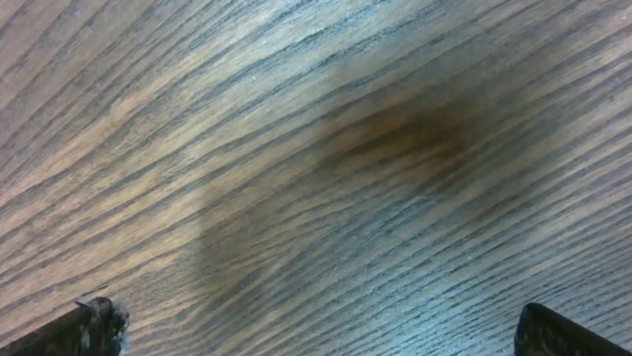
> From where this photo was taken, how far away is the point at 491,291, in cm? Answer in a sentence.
Along the camera's viewing axis, the point at 491,291 is 13.0 centimeters out.
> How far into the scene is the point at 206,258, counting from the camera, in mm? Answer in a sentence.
The point at 206,258 sits 144 millimeters from the camera.
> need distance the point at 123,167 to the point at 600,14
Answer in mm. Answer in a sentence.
The actual distance between the point at 123,167 and the point at 600,14 is close to 155 millimeters.
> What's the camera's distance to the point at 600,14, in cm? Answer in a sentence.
In camera coordinates, the point at 600,14 has a depth of 10.5 centimeters.
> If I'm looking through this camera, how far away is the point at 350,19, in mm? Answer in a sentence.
From the viewpoint of this photo, the point at 350,19 is 116 millimeters away.
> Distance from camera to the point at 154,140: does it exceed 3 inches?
Yes
